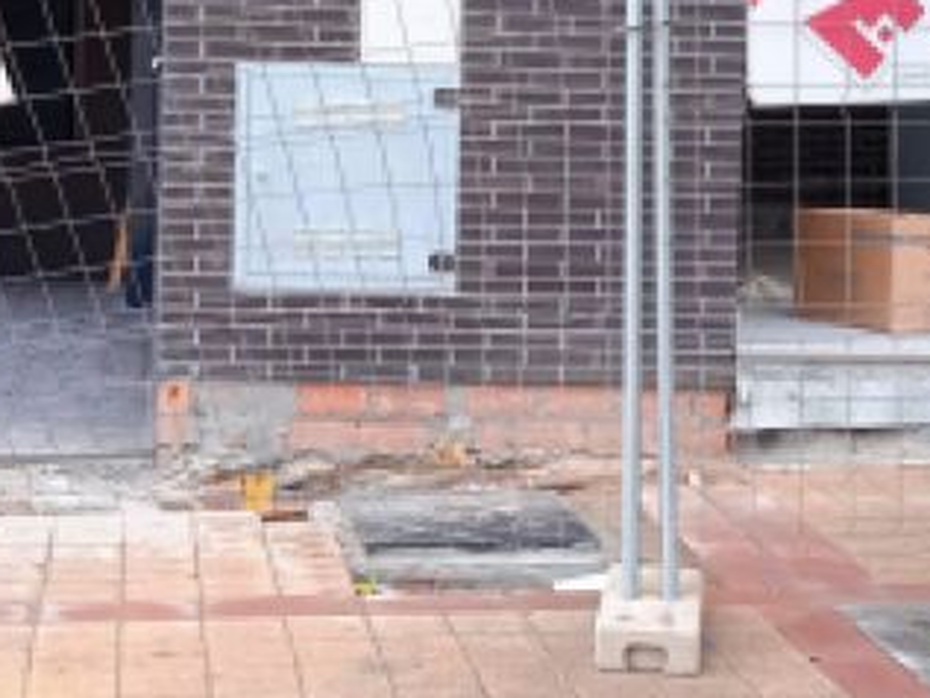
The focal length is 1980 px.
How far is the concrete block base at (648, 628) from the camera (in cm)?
536.3
